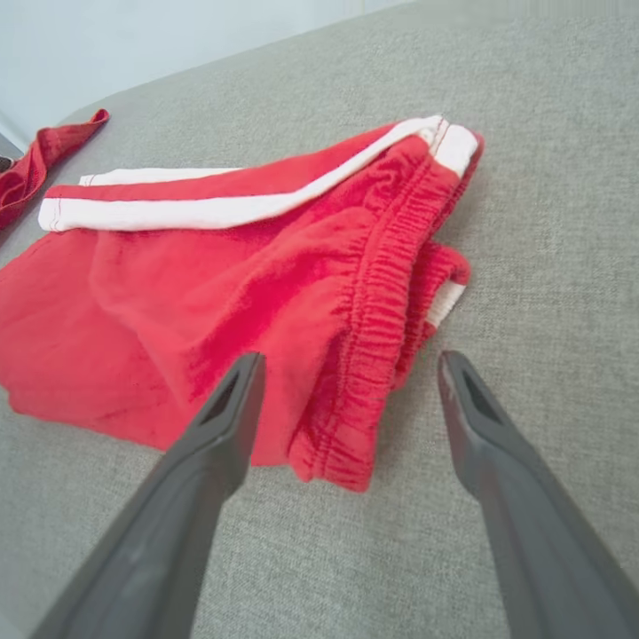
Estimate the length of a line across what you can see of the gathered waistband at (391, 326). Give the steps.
Actual size: about 12.3 cm
Endpoints: (335, 483), (463, 128)
Size in pixels = sqrt((463 - 335)^2 + (483 - 128)^2) = 377 px
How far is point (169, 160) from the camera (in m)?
0.300
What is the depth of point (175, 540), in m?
0.061
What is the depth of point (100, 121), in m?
0.412
